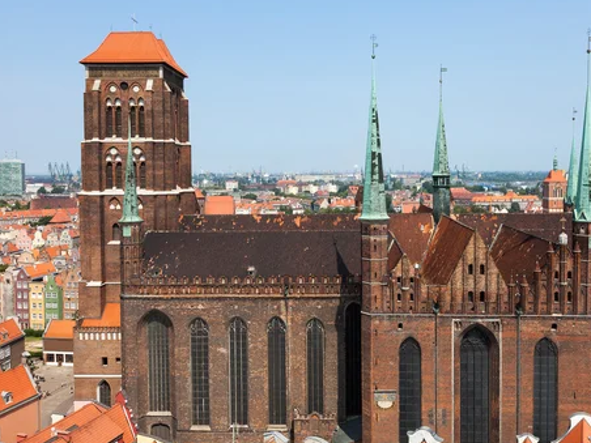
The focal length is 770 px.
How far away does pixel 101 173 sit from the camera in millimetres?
70190

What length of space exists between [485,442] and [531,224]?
21.7m

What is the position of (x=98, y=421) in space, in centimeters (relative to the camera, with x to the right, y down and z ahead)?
(-1346, 1370, 5285)

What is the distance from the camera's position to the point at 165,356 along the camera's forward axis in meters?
64.3

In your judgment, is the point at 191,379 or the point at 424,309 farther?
the point at 191,379

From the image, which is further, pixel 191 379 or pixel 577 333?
pixel 191 379

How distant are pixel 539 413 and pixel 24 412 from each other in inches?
1669

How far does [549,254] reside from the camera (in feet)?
170

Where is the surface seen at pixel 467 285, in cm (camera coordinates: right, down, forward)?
(1205, 449, 5333)

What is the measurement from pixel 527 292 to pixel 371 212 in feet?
39.7

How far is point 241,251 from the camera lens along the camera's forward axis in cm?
6498

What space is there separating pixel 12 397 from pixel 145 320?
13.3m

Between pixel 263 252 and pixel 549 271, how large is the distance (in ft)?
78.0

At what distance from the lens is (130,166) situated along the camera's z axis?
218ft

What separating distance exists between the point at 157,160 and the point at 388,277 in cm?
2665

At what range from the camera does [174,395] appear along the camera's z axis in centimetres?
6383

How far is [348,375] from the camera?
2426 inches

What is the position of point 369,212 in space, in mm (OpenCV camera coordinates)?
(5277, -652, 54642)

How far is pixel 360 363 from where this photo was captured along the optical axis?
61.5m

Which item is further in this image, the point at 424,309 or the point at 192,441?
the point at 192,441

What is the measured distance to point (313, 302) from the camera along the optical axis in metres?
61.2
